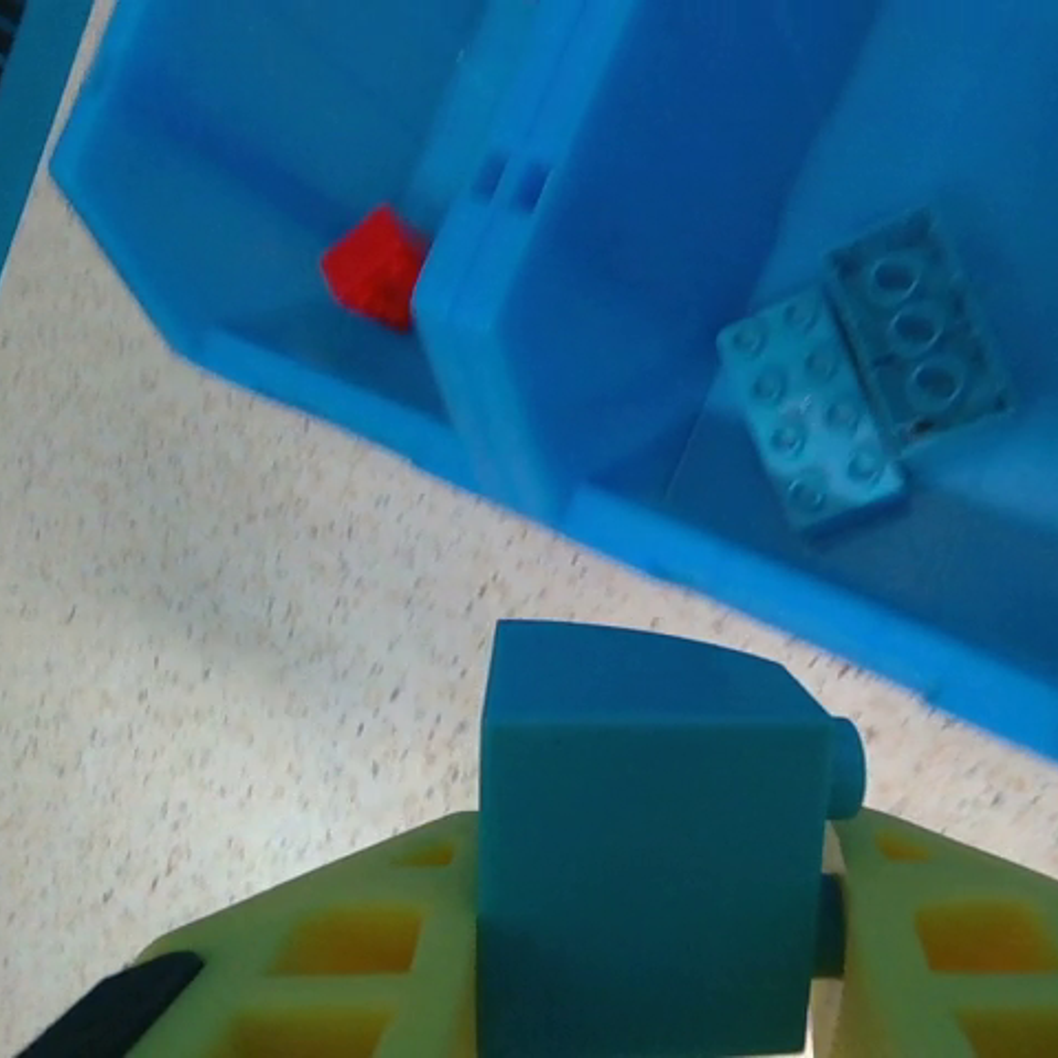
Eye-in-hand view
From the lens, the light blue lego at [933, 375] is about 9.0 inches away.
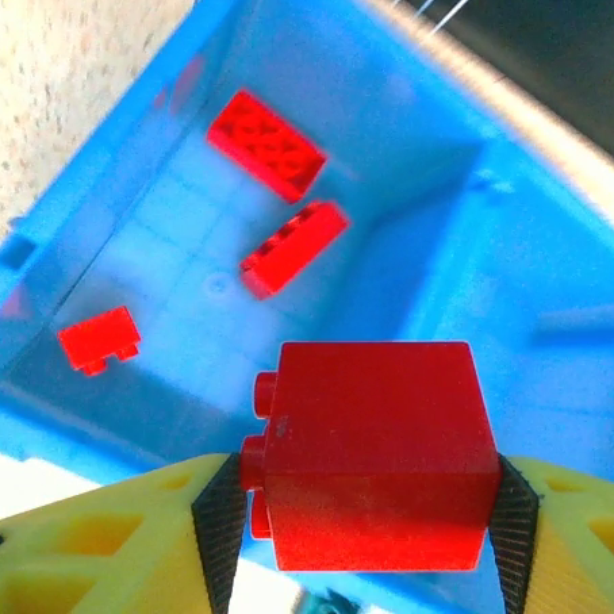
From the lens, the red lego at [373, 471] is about 3.4 inches away.
